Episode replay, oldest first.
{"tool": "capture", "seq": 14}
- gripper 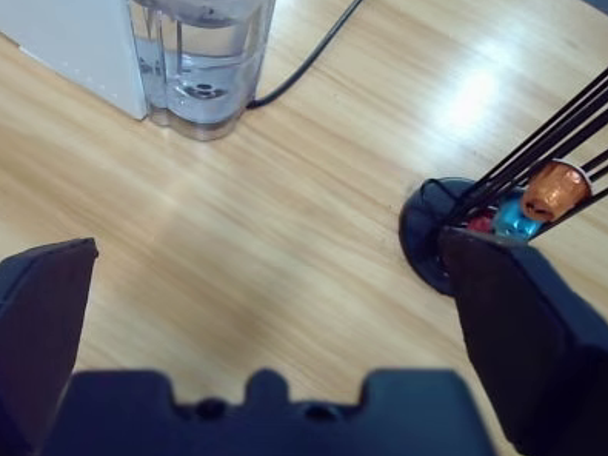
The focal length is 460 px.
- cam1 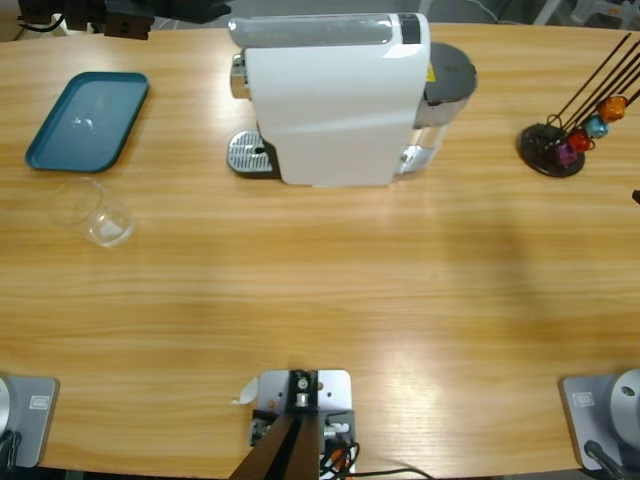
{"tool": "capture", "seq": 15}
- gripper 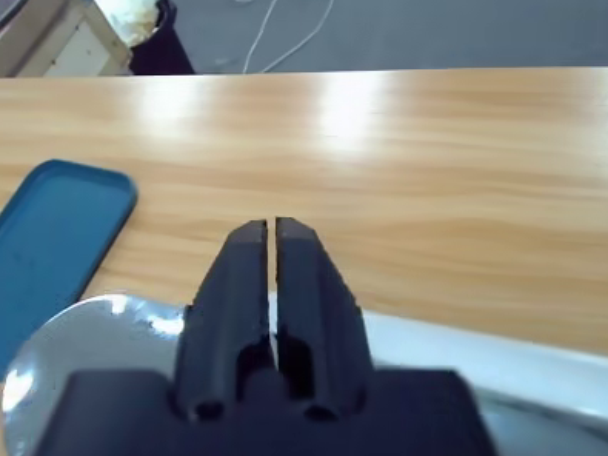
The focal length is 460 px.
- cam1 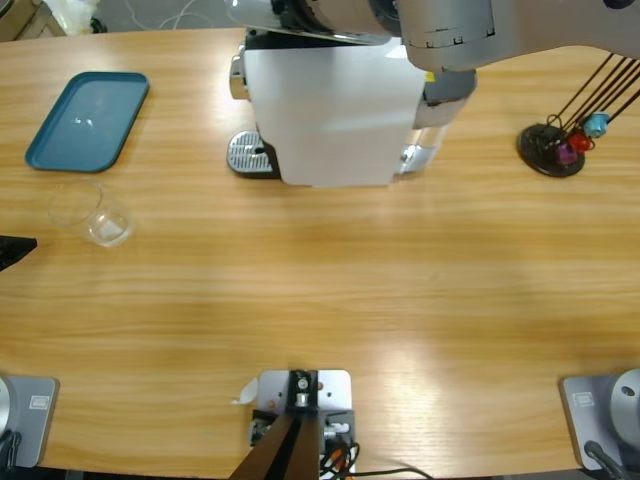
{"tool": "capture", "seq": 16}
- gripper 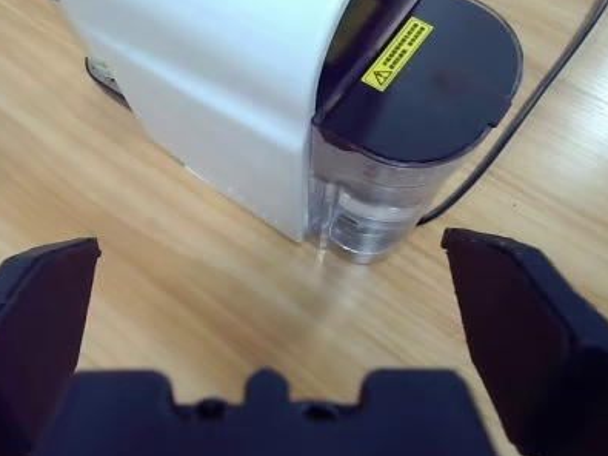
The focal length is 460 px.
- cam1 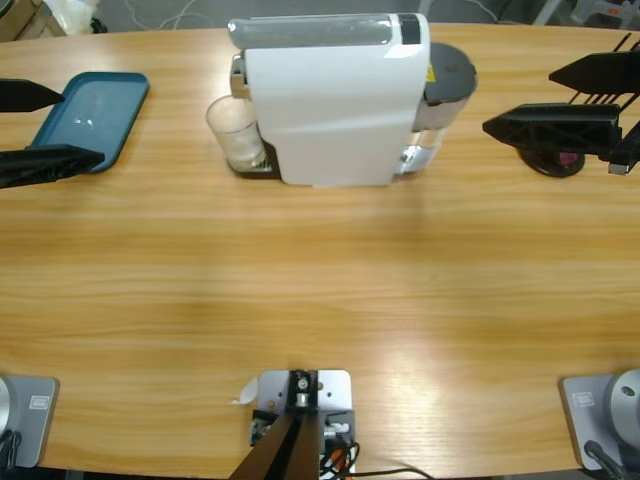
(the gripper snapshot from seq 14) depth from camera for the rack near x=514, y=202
11.9 inches
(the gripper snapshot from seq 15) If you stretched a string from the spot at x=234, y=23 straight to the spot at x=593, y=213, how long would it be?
68.6 inches
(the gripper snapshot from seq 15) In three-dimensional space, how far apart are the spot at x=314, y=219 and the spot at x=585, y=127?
8.5 inches
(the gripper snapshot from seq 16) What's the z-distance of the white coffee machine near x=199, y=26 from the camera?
8.7 inches
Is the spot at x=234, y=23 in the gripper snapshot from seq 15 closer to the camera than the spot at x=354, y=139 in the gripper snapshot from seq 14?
No
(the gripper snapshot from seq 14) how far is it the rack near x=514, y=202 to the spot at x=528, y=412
9.5 inches
